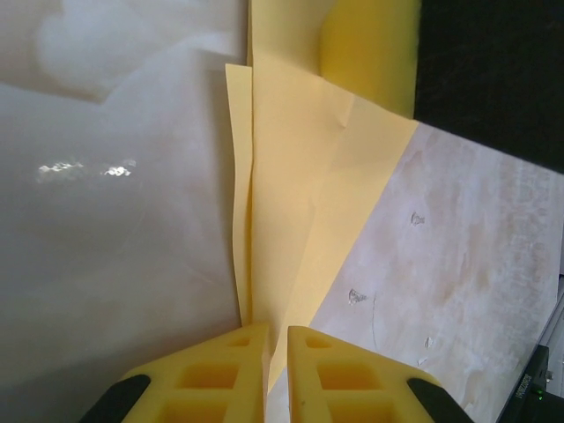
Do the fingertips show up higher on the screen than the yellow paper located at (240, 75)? No
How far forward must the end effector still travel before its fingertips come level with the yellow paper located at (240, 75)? 21 millimetres
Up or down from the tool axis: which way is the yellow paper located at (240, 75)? Up
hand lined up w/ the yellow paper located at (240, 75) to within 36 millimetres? No
